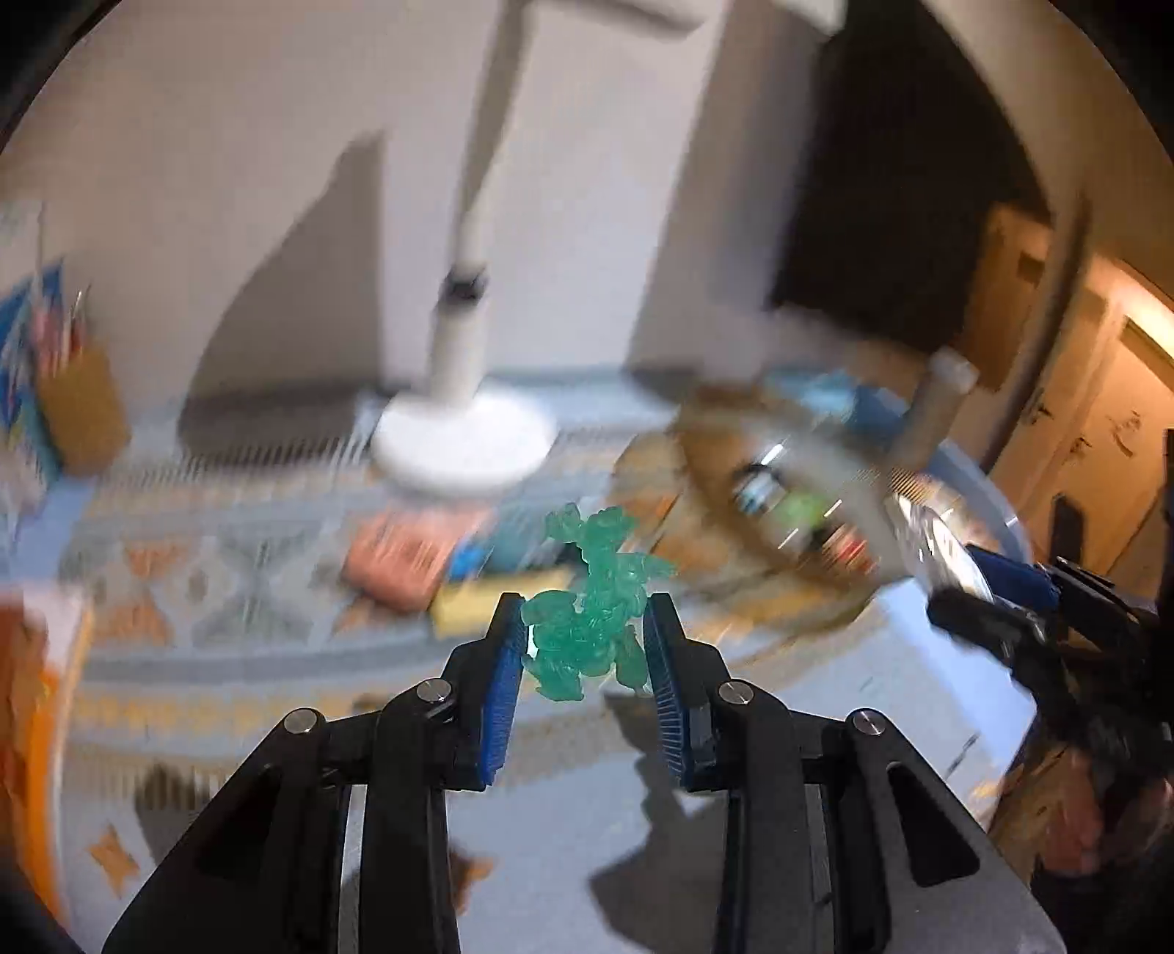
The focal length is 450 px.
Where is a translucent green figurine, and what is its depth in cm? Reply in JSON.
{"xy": [585, 634], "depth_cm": 11.0}
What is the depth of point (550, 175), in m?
0.346
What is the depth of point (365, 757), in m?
0.067
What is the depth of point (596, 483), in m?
0.388
